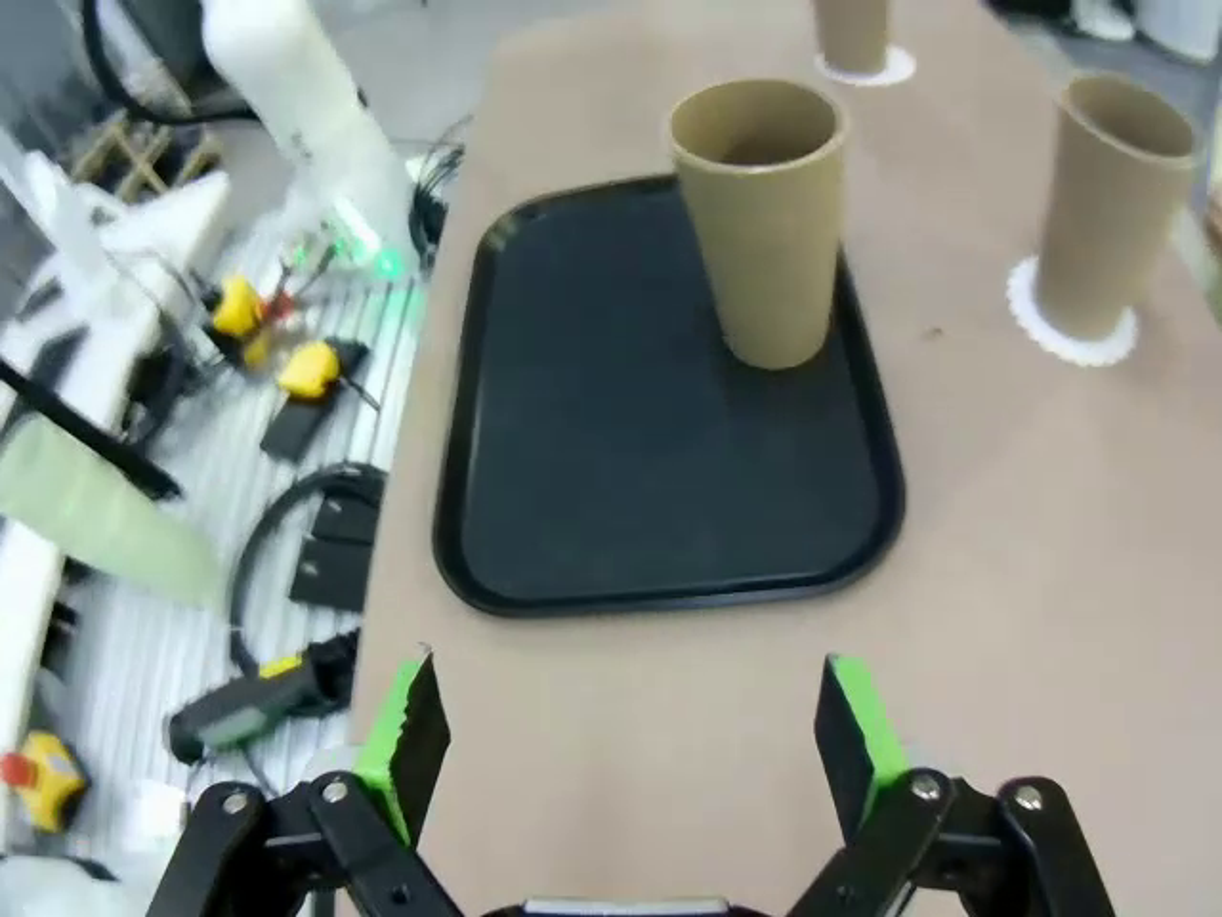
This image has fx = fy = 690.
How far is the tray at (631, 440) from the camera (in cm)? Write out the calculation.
True size ≈ 26.3 cm
Edges: (454, 403), (880, 382)
Apparent size = √((880 - 454)² + (403 - 382)²) = 427 px
Distance = focal length · true size / apparent size = 690 · 26.3 / 427 = 42.5 cm
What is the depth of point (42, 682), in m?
0.586
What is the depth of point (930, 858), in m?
0.083
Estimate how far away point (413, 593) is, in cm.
39.0
